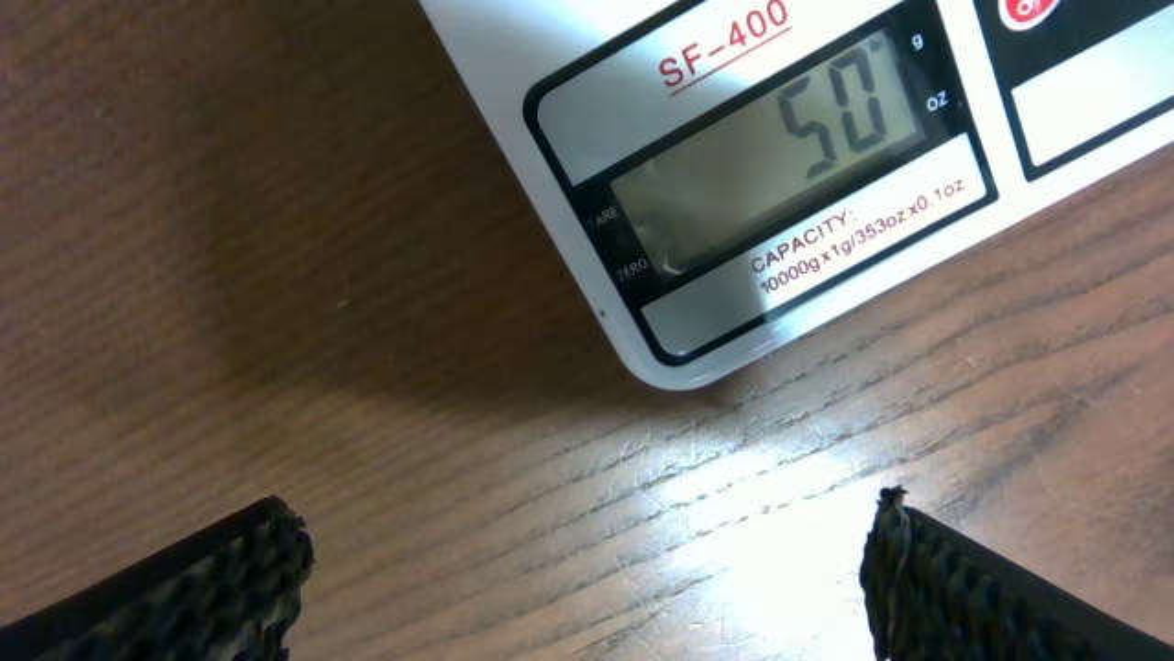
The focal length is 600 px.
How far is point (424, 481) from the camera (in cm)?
13.5
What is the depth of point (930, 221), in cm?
10.7
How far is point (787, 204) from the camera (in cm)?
10.5
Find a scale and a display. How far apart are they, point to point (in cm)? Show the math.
Scale: pixel (767, 149), depth ≈ 10.2 cm
Display: pixel (833, 122), depth ≈ 10.1 cm
Gap in the image plane ≈ 1.2 cm
Depth gap = 10.2 - 10.1 = 0.1 cm
Distance = sqrt(gap in the image plane^2 + depth gap^2) = sqrt(1.2^2 + 0.1^2) = 1.2 cm
